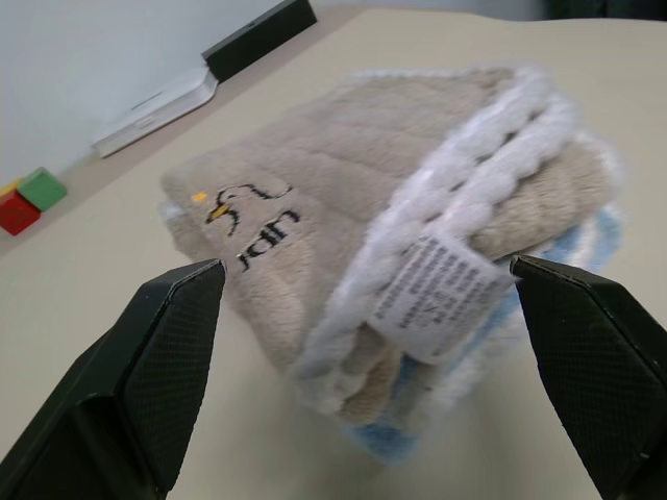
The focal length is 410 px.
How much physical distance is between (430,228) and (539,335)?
0.108 ft

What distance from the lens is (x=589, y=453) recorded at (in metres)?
0.071

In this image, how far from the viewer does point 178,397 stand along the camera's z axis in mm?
72

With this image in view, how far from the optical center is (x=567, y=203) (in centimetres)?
10.3

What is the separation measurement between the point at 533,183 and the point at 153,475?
10.4cm

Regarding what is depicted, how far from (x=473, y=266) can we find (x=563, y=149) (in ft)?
0.137

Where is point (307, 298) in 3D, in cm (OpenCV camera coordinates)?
(-0.6, 1.3, 11.2)

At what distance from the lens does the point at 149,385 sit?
6.3 centimetres

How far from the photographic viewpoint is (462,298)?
0.323ft

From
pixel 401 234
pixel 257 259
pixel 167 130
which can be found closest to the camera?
pixel 401 234

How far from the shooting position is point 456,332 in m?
0.101

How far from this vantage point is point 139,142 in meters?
0.594

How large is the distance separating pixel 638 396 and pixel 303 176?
0.380 ft

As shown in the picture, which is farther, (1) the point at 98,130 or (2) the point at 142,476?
(1) the point at 98,130

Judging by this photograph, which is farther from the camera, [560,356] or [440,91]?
[440,91]

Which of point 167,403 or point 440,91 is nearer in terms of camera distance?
point 167,403

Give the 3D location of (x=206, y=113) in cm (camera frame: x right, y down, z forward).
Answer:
(-16.2, -18.0, 54.1)

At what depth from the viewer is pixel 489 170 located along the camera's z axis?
101mm

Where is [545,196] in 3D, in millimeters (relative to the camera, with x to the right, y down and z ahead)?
(54, -13, 103)

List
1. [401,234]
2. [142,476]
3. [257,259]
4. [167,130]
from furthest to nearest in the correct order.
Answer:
[167,130]
[257,259]
[401,234]
[142,476]

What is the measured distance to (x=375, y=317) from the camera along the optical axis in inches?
3.91

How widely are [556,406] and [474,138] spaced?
6.4 cm

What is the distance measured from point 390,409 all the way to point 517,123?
0.089m
